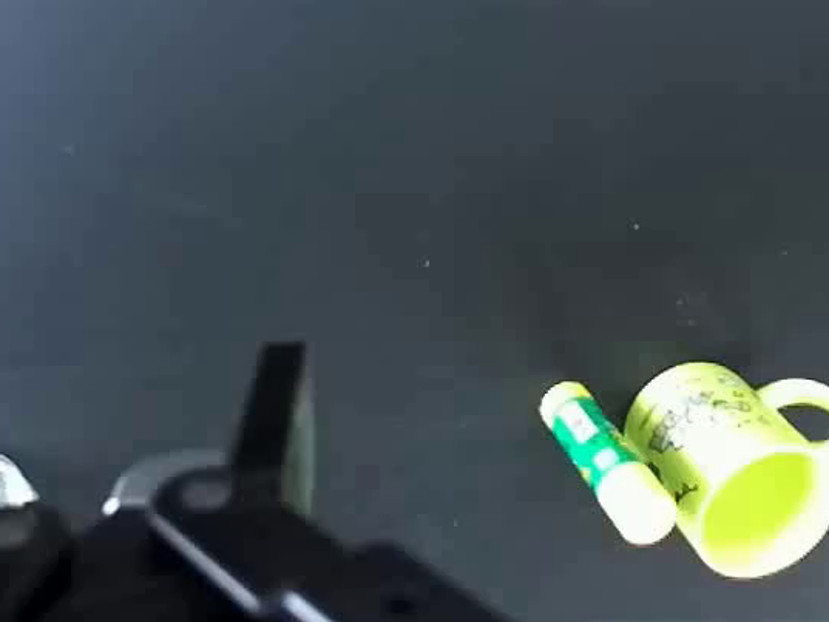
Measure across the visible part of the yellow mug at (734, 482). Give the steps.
True size ≈ 10.6 cm
Edges: (719, 573), (750, 388)
Size in the image = √((750 − 719)² + (573 − 388)²) = 188 px
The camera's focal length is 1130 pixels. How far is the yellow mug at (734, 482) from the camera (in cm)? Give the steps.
Depth = focal length × true size ÷ size in the image = 1130 × 10.6 ÷ 188 = 63.7 cm
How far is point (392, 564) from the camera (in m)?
0.097
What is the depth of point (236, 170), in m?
0.554
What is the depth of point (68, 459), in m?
0.594
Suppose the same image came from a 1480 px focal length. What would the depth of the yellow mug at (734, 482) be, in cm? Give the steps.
Depth = focal length × true size ÷ size in the image = 1480 × 10.6 ÷ 188 = 83.4 cm
